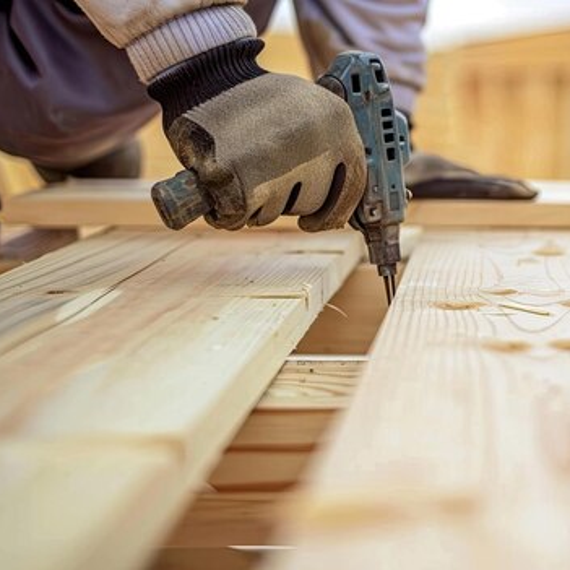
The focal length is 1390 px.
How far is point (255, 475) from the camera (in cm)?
80.2
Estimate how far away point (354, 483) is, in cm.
67.4
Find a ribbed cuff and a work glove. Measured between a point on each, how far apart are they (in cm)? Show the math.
Ribbed cuff: at (205, 77), depth ~ 97.2 cm
Work glove: at (262, 140), depth ~ 93.1 cm
Gap in the image plane ~ 6.6 cm
Depth gap = 97.2 - 93.1 = 4.1 cm
Straight-line distance = sqrt(gap in the image plane**2 + depth gap**2) = sqrt(6.6**2 + 4.1**2) = 7.8 cm
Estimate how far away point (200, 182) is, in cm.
91.8
